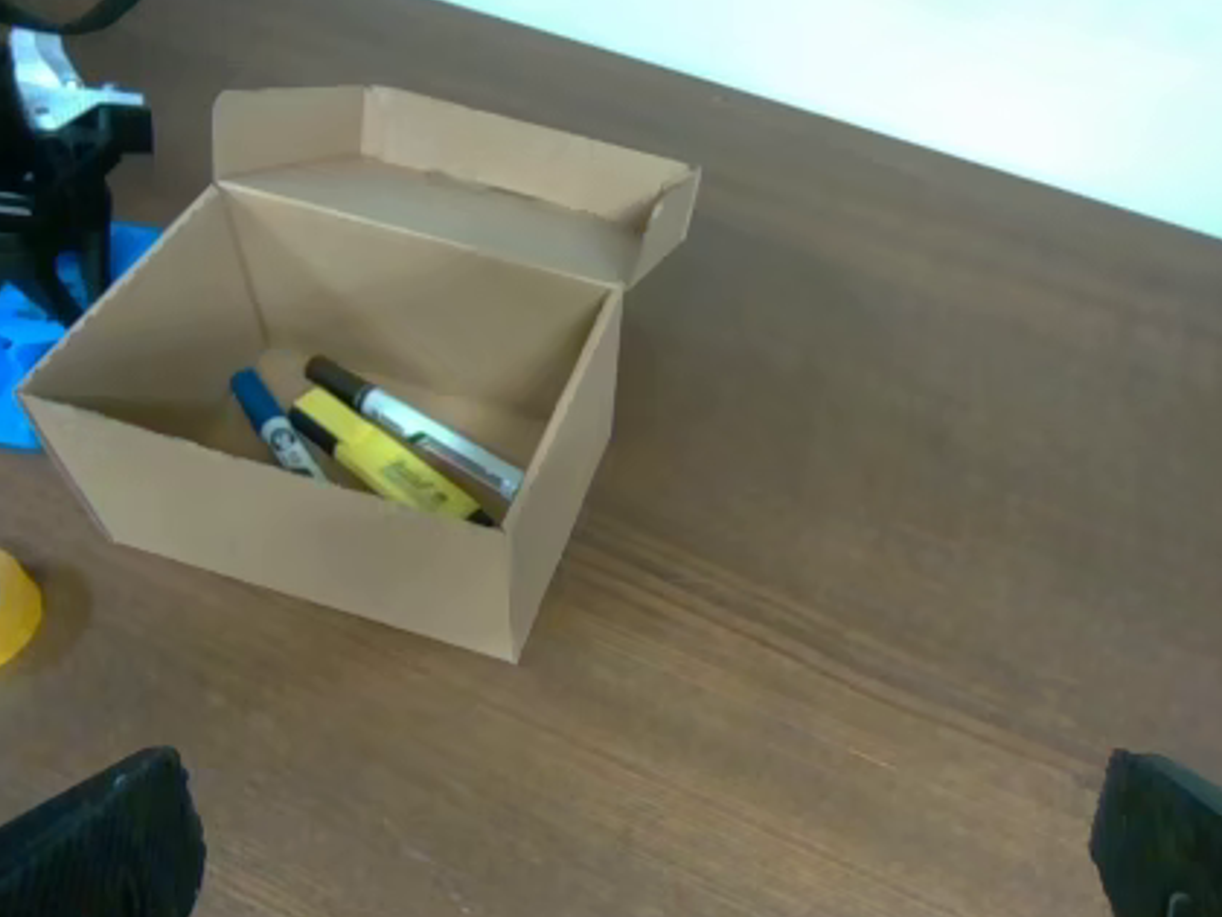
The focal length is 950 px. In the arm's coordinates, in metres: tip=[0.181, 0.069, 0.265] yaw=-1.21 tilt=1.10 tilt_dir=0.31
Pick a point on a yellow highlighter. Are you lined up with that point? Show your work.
Yellow highlighter: at (324, 420)
Spot straight below the gripper: below the image
Offset right in the image: about -0.136 m
Offset up in the image: about 0.258 m
Image right, in the arm's axes = (cos(yaw), sin(yaw)) = (cos(-1.21), sin(-1.21)) = (0.353, -0.936)
Image up, in the arm's axes = (-sin(yaw), cos(yaw)) = (0.936, 0.353)
Move = offset right * image right + offset up * image up = -0.136 * (0.353, -0.936) + 0.258 * (0.936, 0.353) = (0.193, 0.218) m
Target = tip + move = (0.181, 0.069) + (0.193, 0.218) = (0.374, 0.287) m
Length of the move = sqrt(0.193^2 + 0.218^2) = 0.291 m
Lined up (within 0.02 m)? 0.291 >= 0.02, so no
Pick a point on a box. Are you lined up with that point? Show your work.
Box: at (420, 237)
Spot straight below the gripper: below the image
Offset right in the image: about -0.088 m
Offset up in the image: about 0.294 m
Image right, in the arm's axes = (cos(yaw), sin(yaw)) = (cos(-1.21), sin(-1.21)) = (0.353, -0.936)
Image up, in the arm's axes = (-sin(yaw), cos(yaw)) = (0.936, 0.353)
Move = offset right * image right + offset up * image up = -0.088 * (0.353, -0.936) + 0.294 * (0.936, 0.353) = (0.244, 0.186) m
Target = tip + move = (0.181, 0.069) + (0.244, 0.186) = (0.425, 0.255) m
Length of the move = sqrt(0.244^2 + 0.186^2) = 0.307 m
Lined up (within 0.02 m)? 0.307 >= 0.02, so no
